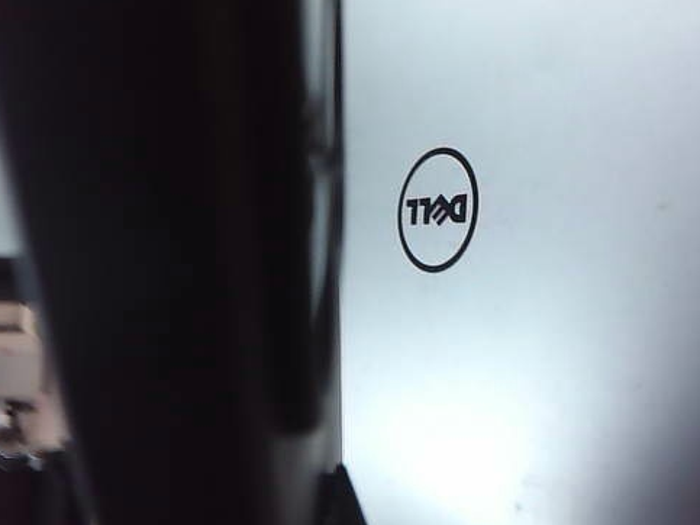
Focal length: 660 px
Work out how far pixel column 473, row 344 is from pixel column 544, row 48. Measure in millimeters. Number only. 84
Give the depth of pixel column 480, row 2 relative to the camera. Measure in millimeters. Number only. 196
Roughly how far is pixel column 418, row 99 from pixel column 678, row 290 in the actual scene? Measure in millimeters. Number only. 112
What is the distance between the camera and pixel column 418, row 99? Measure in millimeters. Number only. 220
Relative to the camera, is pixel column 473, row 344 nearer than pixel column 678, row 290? no
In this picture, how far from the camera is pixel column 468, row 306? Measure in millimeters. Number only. 193
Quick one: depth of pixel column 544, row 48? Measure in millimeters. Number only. 173
